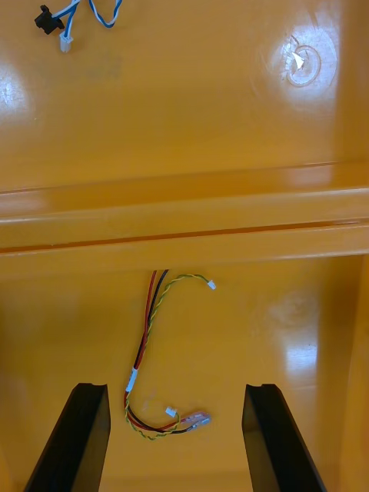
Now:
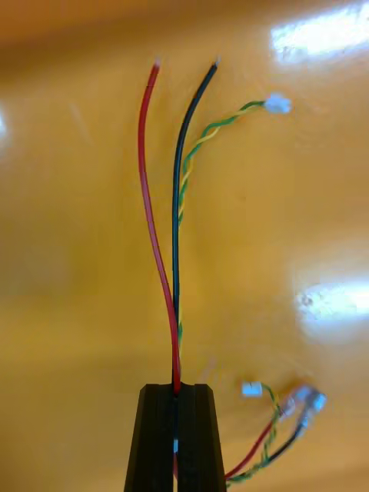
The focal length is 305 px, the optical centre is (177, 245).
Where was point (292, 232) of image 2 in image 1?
[196, 337]
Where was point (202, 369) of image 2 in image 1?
[147, 396]
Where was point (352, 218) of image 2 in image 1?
[225, 335]
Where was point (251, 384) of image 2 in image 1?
[171, 409]
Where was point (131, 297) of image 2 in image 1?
[116, 355]
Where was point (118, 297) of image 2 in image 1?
[110, 354]
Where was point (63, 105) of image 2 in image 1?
[100, 276]
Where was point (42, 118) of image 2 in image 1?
[91, 279]
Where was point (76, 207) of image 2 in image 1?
[98, 314]
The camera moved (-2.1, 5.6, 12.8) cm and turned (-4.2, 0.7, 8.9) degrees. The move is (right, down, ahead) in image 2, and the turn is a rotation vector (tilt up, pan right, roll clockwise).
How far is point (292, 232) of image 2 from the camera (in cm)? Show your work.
Match in image 1: (196, 337)
Lens distortion: small
With the camera's turn undone = (196, 337) rotated by (4.2, -0.7, -8.9) degrees = (204, 309)
Parallax in x = 204 − 292 = -88 px
Pixels from centre = 204 − 177 = 27 px
Depth = (focal length × move right − pixels from centre × move ahead) ÷ parallax = (305 × (-2.1) − 27 × 12.8) ÷ (-88) = (-640.5 − 345.6) ÷ (-88) = -986.1 ÷ (-88) = 11.2 cm
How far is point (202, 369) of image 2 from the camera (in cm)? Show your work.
Match in image 1: (147, 396)
Lens distortion: small
With the camera's turn undone = (147, 396) rotated by (4.2, -0.7, -8.9) degrees = (166, 372)
Parallax in x = 166 − 202 = -36 px
Pixels from centre = 166 − 177 = -11 px
Depth = (focal length × move right − pixels from centre × move ahead) ÷ parallax = (305 × (-2.1) − (-11) × 12.8) ÷ (-36) = (-640.5 − (-140.8)) ÷ (-36) = -499.7 ÷ (-36) = 13.9 cm
